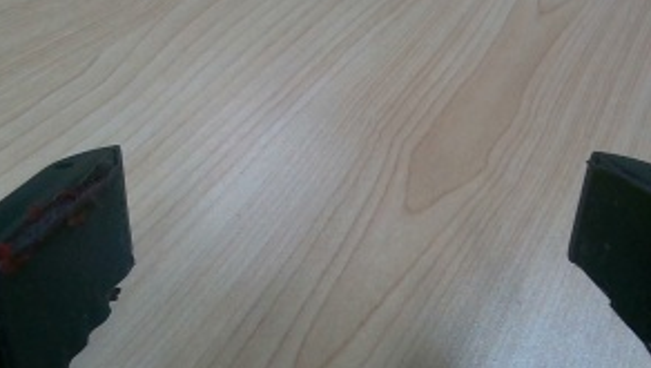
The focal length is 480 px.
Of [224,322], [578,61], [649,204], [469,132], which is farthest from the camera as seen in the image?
[578,61]

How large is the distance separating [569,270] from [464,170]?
42 mm

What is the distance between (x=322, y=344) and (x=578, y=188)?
0.098m

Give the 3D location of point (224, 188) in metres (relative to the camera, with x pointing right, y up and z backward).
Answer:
(-0.032, -0.001, -0.149)

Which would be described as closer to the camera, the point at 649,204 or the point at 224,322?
the point at 649,204

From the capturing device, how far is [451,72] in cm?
18.8

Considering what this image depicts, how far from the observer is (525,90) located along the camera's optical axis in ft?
0.608

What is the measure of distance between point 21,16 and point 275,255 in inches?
5.98

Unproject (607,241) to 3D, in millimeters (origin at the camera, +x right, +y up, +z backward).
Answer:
(49, -10, -86)

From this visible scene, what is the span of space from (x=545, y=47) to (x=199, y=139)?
14.6cm

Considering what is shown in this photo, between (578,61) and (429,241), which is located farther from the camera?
(578,61)

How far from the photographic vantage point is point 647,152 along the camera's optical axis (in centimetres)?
17.1

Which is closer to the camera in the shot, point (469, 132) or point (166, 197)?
point (166, 197)

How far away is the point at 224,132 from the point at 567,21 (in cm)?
16.0

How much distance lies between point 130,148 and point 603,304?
0.148 m

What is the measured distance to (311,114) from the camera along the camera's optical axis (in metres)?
0.169

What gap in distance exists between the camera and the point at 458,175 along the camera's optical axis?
0.522 feet

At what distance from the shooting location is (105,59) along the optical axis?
0.178 m

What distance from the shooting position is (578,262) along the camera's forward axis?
0.310ft

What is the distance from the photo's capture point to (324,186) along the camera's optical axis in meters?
0.152

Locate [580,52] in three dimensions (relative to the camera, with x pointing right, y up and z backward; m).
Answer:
(0.106, 0.055, -0.201)

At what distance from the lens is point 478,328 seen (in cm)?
13.0

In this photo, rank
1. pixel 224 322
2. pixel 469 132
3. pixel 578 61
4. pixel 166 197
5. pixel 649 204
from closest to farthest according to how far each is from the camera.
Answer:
1. pixel 649 204
2. pixel 224 322
3. pixel 166 197
4. pixel 469 132
5. pixel 578 61
